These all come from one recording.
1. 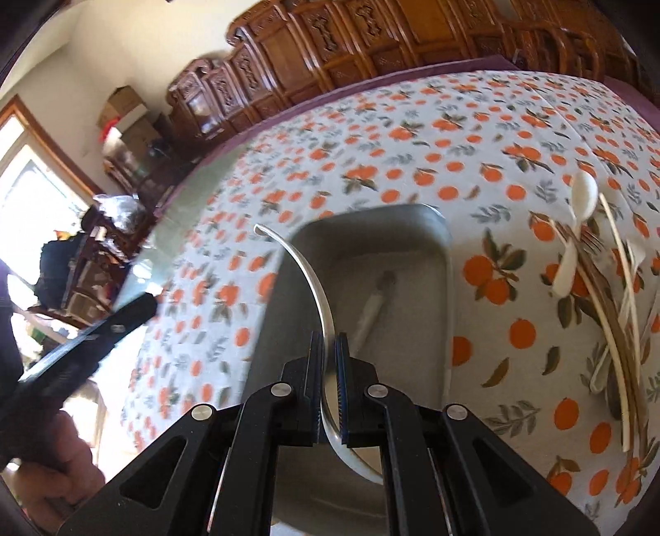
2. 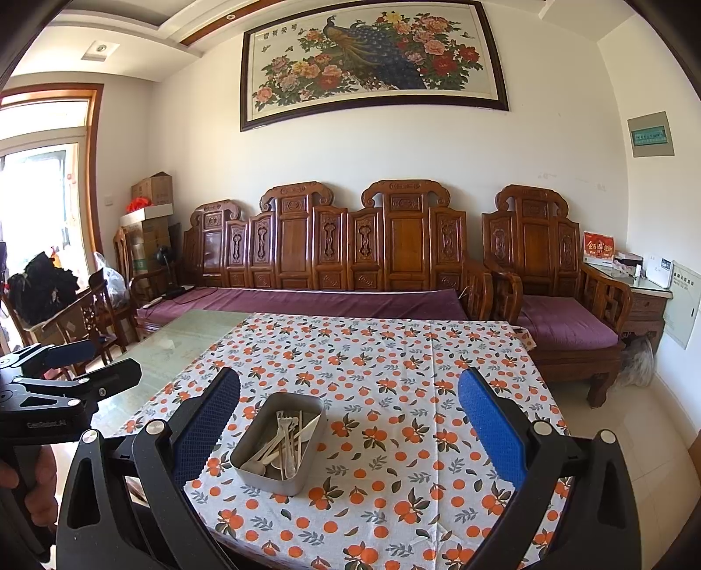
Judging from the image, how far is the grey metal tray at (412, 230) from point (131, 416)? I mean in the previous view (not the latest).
Best guess: 474 mm.
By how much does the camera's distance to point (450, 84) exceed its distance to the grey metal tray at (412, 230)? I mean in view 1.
167 mm behind.
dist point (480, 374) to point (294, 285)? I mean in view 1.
Estimated: 152 mm.
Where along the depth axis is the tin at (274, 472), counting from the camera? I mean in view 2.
Its depth is about 384 mm.
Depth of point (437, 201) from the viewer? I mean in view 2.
1441 mm, roughly.
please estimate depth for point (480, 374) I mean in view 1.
Approximately 133 mm.
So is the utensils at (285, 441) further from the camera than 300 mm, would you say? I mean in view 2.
yes
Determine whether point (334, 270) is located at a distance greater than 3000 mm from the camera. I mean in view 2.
no
